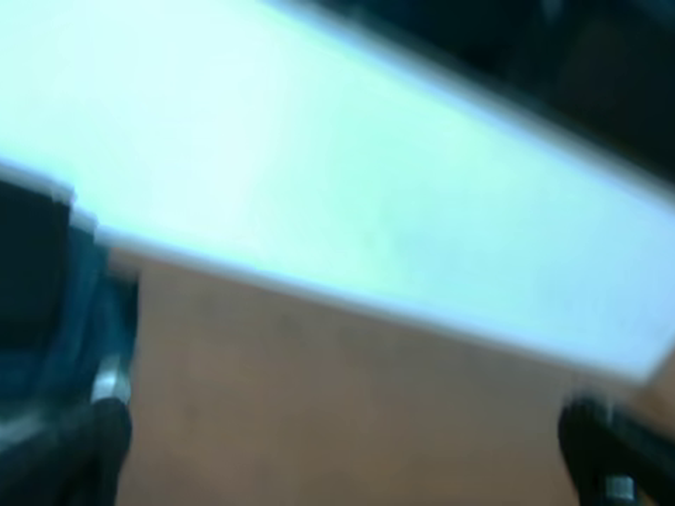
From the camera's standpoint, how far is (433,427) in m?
0.57

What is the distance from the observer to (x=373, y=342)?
2.216 feet

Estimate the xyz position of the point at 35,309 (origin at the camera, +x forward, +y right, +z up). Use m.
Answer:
(0.343, -0.225, -0.043)

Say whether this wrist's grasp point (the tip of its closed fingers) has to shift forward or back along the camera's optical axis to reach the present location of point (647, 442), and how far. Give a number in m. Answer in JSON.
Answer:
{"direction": "back", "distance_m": 0.022}

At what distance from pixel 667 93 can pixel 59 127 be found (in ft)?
3.05

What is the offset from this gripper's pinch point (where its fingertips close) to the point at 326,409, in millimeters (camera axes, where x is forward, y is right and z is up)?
(425, -13, -145)

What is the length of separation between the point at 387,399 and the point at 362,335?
0.411 ft

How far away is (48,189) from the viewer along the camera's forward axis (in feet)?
1.38

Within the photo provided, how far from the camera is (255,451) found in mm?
434

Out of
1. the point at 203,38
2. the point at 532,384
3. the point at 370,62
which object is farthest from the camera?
the point at 532,384

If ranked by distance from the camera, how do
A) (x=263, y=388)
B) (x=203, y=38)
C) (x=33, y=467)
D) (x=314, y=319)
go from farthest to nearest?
1. (x=314, y=319)
2. (x=203, y=38)
3. (x=263, y=388)
4. (x=33, y=467)

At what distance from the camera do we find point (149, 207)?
645mm

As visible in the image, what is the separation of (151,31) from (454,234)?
0.52 meters

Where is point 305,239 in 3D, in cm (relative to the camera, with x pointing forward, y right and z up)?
(70.6, -4.8, 2.0)

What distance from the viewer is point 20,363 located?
12.77 inches

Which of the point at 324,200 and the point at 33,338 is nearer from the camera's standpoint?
the point at 33,338

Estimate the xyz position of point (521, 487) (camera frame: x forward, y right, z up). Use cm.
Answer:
(53.8, 22.0, -28.1)

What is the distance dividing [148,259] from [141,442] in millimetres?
290

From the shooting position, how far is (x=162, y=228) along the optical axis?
663 mm

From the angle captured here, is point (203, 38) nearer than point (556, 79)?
Yes

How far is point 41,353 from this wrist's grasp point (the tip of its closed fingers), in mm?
324

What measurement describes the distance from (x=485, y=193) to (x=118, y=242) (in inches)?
21.58

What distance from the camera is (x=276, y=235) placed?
27.33 inches

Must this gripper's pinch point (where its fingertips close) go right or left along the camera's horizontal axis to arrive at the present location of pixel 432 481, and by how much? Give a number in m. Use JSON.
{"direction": "right", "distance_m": 0.102}

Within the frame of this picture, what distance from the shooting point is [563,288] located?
0.84 metres

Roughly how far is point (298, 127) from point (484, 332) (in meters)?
0.52

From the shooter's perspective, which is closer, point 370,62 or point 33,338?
point 33,338
